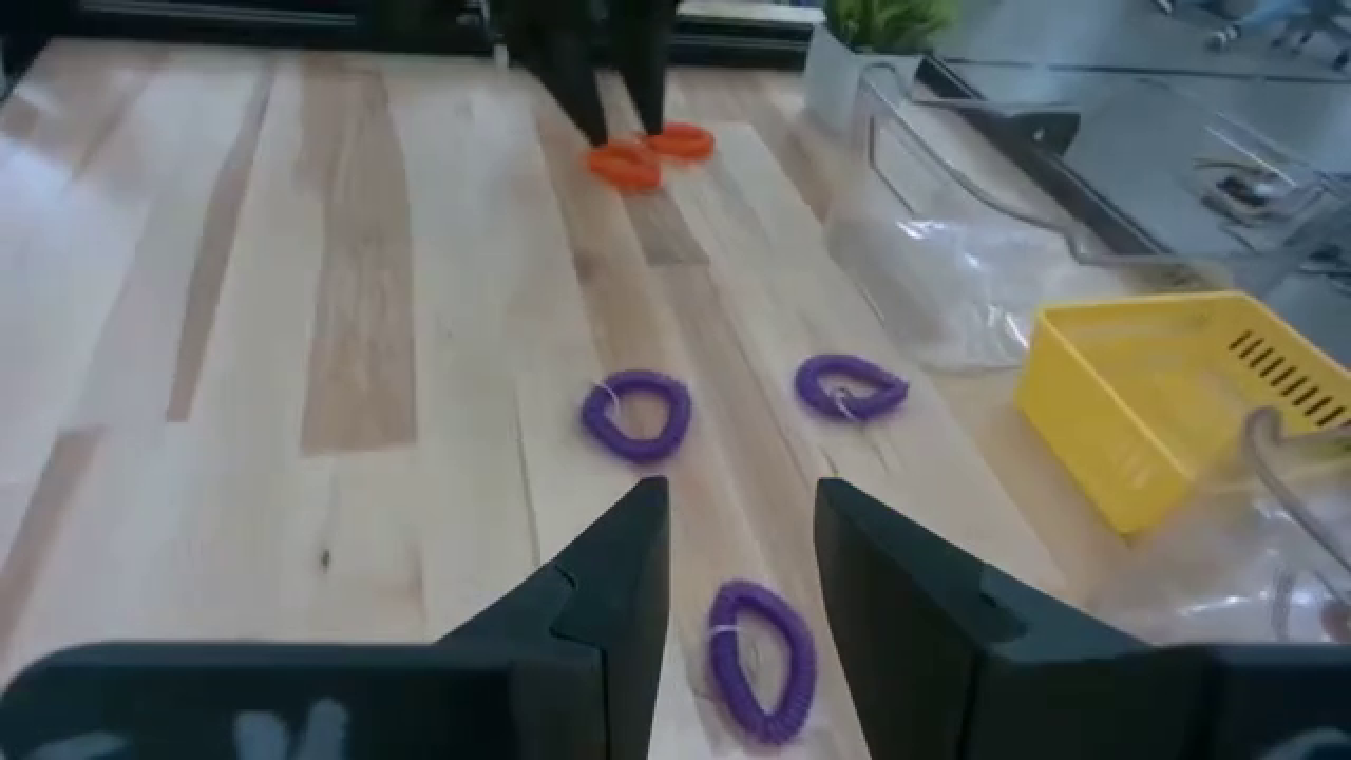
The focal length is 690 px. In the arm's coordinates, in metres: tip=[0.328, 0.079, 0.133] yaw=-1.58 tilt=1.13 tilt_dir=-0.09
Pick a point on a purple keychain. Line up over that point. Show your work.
Purple keychain: pixel (644, 381)
Where the gripper would land: below the image
Gap right in the image ~ -0.003 m
Gap up in the image ~ 0.163 m
Image right, in the arm's axes = (cos(yaw), sin(yaw)) = (cos(-1.58), sin(-1.58)) = (-0.009, -1.000)
Image up, in the arm's axes = (-sin(yaw), cos(yaw)) = (1.000, -0.009)
Move = gap right * image right + gap up * image up = -0.003 * (-0.009, -1.000) + 0.163 * (1.000, -0.009) = (0.163, 0.002) m
Target = tip + move = (0.328, 0.079) + (0.163, 0.002) = (0.491, 0.081) m
Length of the move = sqrt(0.163**2 + 0.002**2) = 0.163 m
Lined up before the move (within 0.02 m)? 0.163 >= 0.02, so no
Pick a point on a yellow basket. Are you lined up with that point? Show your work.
Yellow basket: pixel (1151, 372)
Where the gripper would land: below the image
Gap right in the image ~ 0.281 m
Gap up in the image ~ 0.208 m
Image right, in the arm's axes = (cos(yaw), sin(yaw)) = (cos(-1.58), sin(-1.58)) = (-0.009, -1.000)
Image up, in the arm's axes = (-sin(yaw), cos(yaw)) = (1.000, -0.009)
Move = gap right * image right + gap up * image up = 0.281 * (-0.009, -1.000) + 0.208 * (1.000, -0.009) = (0.205, -0.283) m
Target = tip + move = (0.328, 0.079) + (0.205, -0.283) = (0.533, -0.204) m
Length of the move = sqrt(0.205**2 + (-0.283)**2) = 0.349 m
Lined up (within 0.02 m)? 0.349 >= 0.02, so no
